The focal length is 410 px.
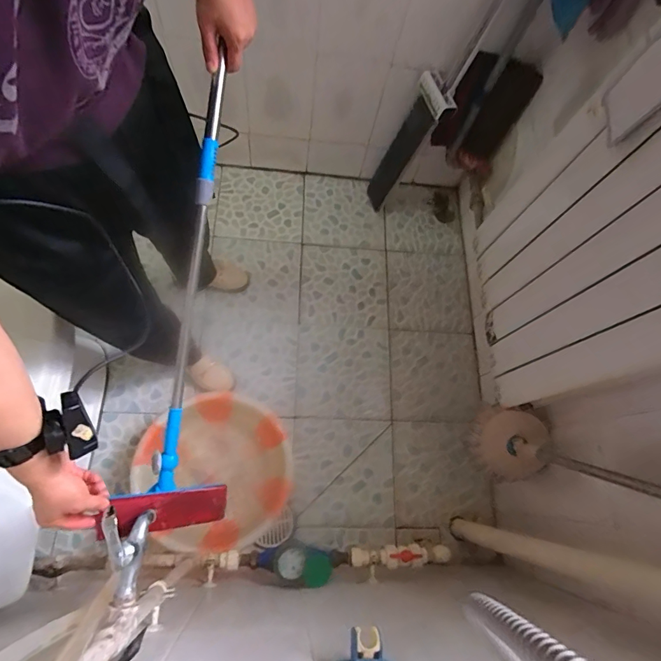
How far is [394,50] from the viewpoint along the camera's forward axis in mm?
1114

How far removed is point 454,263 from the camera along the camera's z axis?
4.746 feet

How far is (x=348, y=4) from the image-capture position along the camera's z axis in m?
1.006

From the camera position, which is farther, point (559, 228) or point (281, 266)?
point (281, 266)

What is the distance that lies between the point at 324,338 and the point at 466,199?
716 mm

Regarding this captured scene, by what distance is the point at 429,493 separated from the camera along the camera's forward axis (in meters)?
1.163

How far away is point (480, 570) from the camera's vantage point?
1076 millimetres

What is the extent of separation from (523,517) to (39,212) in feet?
4.013

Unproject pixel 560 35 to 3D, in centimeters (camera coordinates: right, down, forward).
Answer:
(50.0, -64.0, 88.9)

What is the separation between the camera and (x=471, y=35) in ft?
3.370

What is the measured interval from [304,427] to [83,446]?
85.0 cm

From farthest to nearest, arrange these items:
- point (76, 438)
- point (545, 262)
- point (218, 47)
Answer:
1. point (545, 262)
2. point (218, 47)
3. point (76, 438)

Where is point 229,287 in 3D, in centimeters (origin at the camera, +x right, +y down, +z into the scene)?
(-34.1, -14.5, 138.1)

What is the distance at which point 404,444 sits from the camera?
122.5 cm

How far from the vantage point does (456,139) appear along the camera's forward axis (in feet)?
4.251

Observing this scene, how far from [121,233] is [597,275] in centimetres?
83.1

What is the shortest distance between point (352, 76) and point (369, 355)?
2.728 feet

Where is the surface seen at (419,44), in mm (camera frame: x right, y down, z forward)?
(235, -758, 1084)

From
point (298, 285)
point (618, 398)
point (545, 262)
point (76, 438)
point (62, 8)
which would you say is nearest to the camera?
point (62, 8)

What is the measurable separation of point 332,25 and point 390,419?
3.592 feet

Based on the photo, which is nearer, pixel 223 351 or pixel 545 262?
pixel 545 262

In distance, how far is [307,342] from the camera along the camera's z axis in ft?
4.364

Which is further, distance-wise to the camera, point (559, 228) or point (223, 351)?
point (223, 351)
